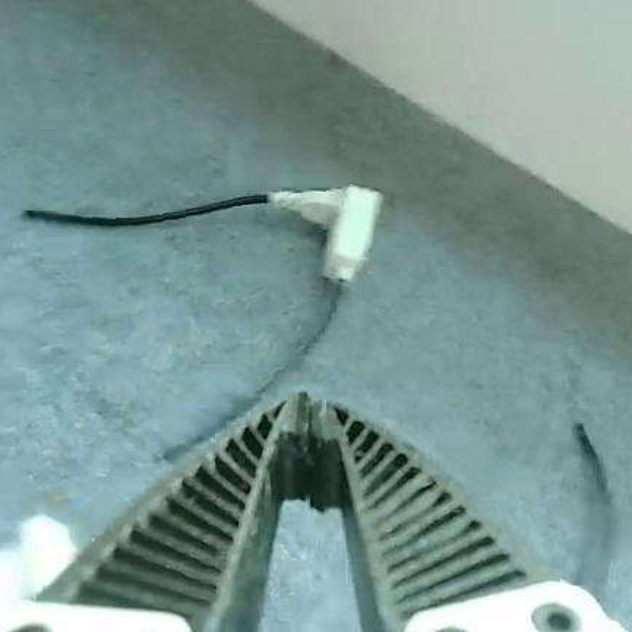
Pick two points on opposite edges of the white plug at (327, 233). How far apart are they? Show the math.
Actual size ≈ 4.7 cm
Opposite edges: (324, 191), (332, 280)
Size in pixels = √((332 − 324)² + (280 − 191)²) = 89 px
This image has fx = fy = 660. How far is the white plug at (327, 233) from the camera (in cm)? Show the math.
Distance from the camera = focal length × actual size ÷ size in pixels = 660 × 4.7 ÷ 89 = 34.9 cm
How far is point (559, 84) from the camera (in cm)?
41.4
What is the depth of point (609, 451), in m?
0.349
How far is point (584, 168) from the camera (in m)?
0.447
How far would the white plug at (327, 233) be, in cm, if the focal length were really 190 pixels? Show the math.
Distance from the camera = focal length × actual size ÷ size in pixels = 190 × 4.7 ÷ 89 = 10.0 cm
